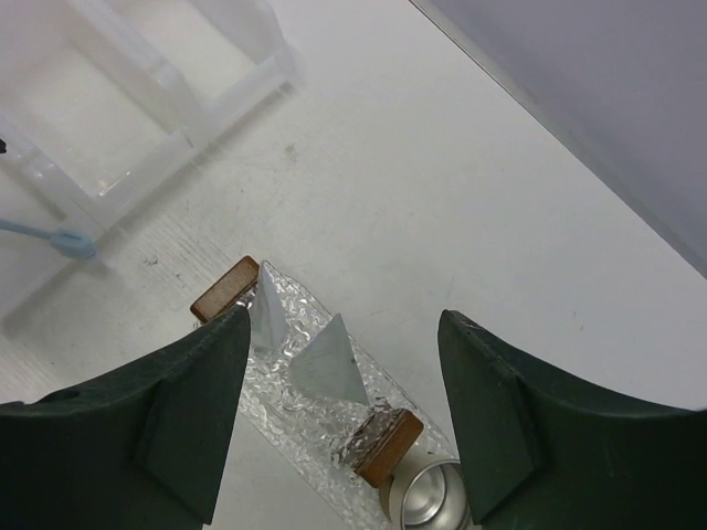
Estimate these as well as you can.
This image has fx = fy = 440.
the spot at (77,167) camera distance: 40 centimeters
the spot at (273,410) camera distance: 38 centimeters
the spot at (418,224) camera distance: 46 centimeters
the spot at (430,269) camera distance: 45 centimeters
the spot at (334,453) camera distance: 38 centimeters
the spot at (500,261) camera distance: 47 centimeters
